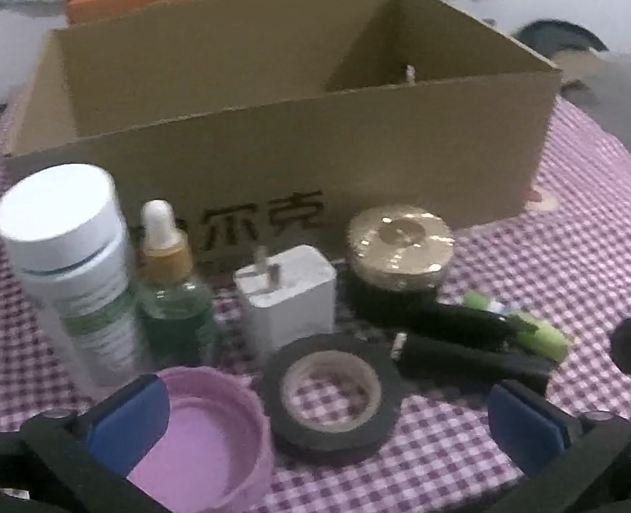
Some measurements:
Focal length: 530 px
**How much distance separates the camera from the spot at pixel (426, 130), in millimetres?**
271 millimetres

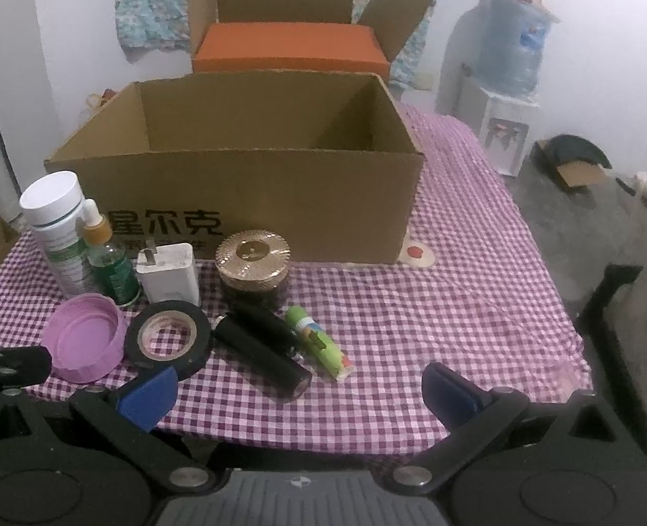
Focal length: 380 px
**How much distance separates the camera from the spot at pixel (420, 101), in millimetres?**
1492 millimetres

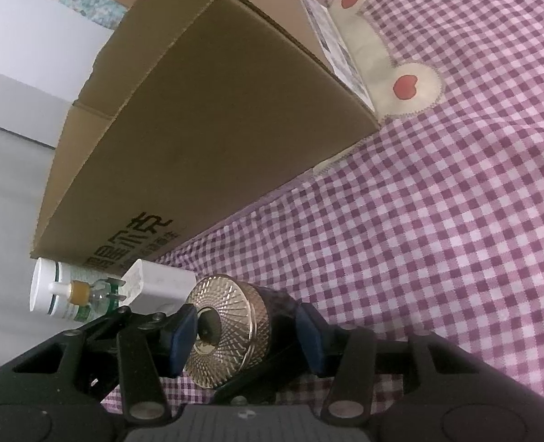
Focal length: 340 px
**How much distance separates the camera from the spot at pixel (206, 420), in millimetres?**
53 millimetres

